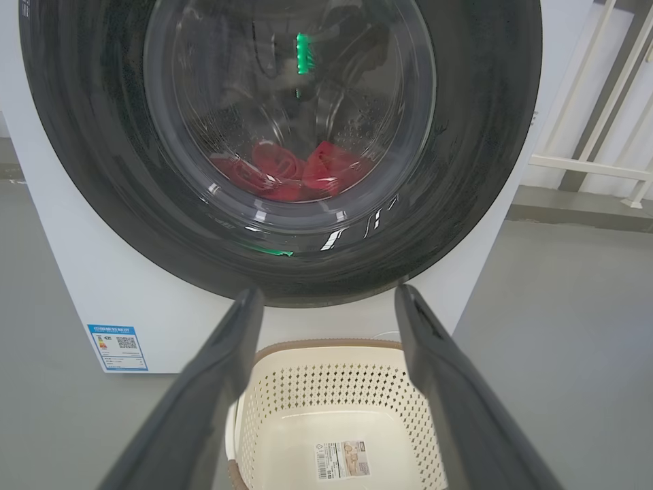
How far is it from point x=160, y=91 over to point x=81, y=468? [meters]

0.475 m

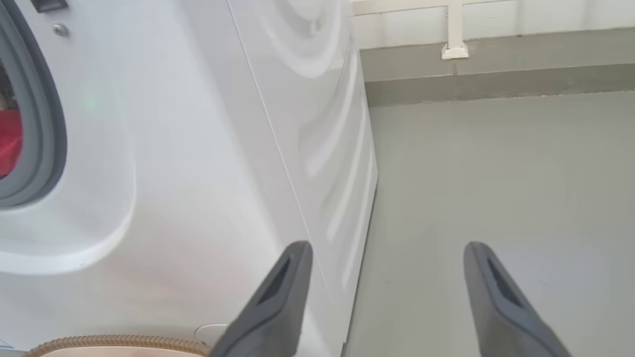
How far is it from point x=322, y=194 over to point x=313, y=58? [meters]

0.136 m

